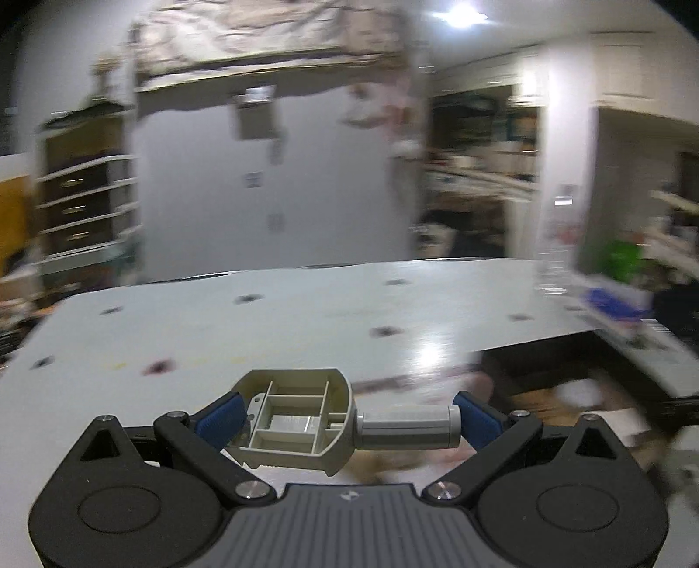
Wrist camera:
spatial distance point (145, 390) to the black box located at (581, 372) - 20 inches
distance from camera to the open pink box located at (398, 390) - no open pink box visible
